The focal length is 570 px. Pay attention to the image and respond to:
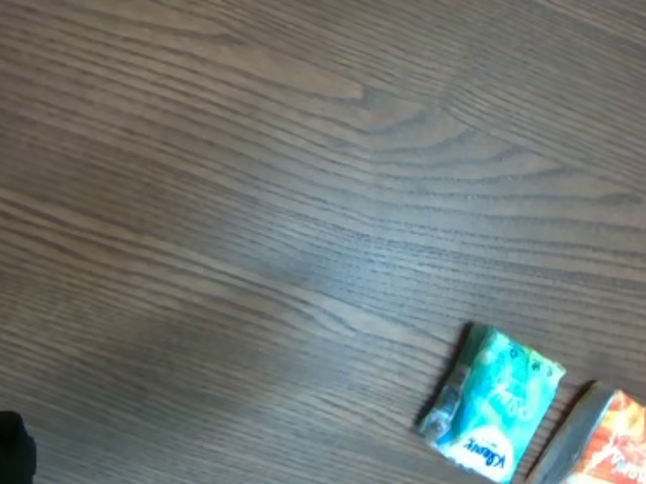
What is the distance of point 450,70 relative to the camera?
1.106ft

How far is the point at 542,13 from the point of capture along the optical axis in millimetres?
347

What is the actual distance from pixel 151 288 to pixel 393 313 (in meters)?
0.136

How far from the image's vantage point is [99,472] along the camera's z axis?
298mm

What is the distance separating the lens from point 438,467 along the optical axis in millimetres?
324

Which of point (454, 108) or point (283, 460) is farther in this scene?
point (454, 108)

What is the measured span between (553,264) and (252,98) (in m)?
0.203

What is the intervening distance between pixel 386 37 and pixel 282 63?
6.4cm

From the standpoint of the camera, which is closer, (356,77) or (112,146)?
(112,146)

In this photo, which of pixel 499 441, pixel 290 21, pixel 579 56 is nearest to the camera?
pixel 499 441

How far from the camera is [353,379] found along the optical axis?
12.58 inches

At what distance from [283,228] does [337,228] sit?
0.031m

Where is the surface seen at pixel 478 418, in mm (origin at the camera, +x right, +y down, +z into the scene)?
(82, 94, 297)

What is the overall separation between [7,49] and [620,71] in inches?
14.16

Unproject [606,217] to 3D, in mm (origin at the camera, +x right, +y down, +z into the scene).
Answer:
(174, -15, 347)

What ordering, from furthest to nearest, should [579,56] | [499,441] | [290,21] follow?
[579,56], [290,21], [499,441]

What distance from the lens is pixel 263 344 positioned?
1.028 ft

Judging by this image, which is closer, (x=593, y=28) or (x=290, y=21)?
(x=290, y=21)

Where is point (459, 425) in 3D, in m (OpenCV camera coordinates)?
(0.072, 0.098, 0.298)

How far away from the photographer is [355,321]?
32.1cm

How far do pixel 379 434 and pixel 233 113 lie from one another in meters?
0.200

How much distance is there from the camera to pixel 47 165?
0.990 ft

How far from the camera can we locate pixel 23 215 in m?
0.299
